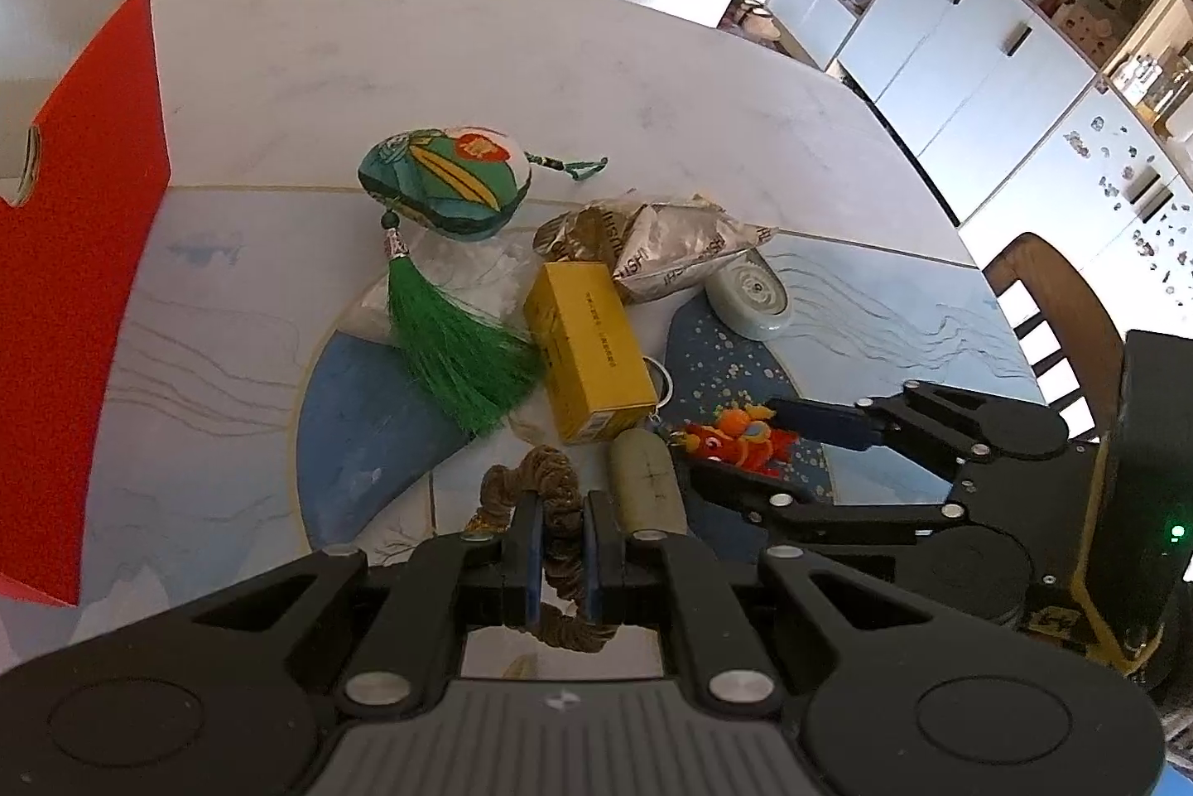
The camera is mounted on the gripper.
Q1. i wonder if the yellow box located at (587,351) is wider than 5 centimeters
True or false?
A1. False

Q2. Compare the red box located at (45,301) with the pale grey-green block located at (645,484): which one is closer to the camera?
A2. The red box is nearer the lens.

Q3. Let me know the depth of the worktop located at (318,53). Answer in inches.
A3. That's 13.3 inches.

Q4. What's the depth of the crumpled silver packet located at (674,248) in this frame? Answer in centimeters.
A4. About 26.5 centimeters.

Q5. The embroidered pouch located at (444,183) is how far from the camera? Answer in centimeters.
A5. I'd say 22.6 centimeters.

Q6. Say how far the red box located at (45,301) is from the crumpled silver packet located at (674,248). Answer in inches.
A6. 9.6 inches or so.

